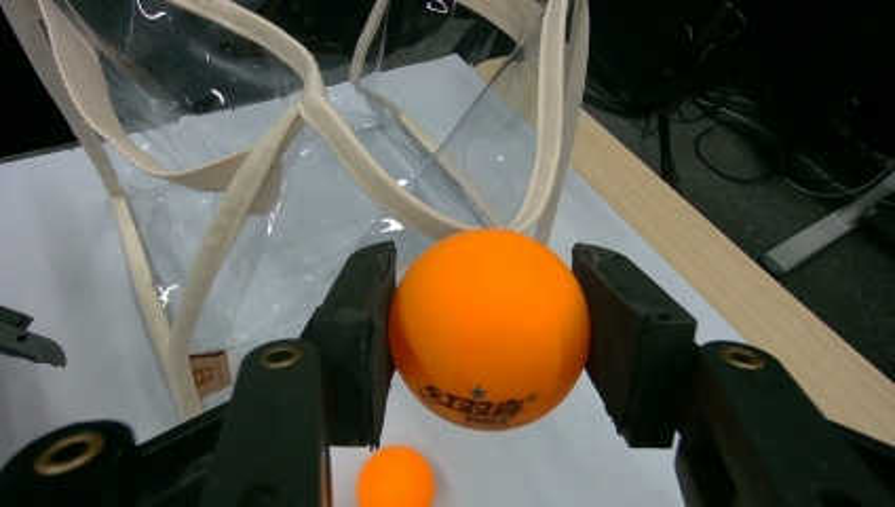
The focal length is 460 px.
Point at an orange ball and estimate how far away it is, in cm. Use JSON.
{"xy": [486, 326], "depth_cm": 8.0}
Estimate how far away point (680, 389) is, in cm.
7.5
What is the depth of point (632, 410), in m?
0.077
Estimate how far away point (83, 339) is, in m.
0.280
